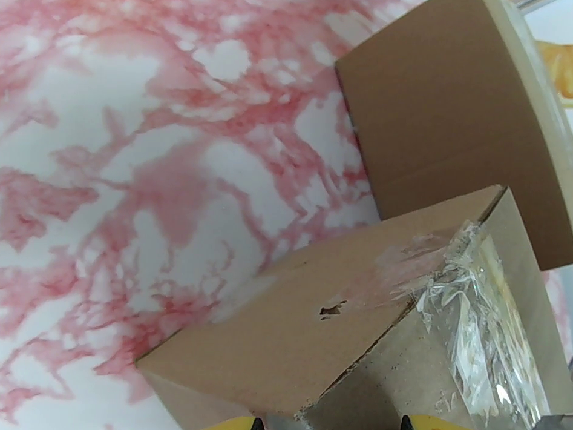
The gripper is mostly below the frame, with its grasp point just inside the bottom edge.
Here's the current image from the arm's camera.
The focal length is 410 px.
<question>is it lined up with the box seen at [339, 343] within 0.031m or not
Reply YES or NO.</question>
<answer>YES.</answer>
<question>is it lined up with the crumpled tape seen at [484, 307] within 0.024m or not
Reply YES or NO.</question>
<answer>NO.</answer>
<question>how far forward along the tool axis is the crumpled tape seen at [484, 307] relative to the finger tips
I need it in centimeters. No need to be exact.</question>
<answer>~3cm.</answer>
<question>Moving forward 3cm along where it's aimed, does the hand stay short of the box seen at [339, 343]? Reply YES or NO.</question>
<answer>NO.</answer>
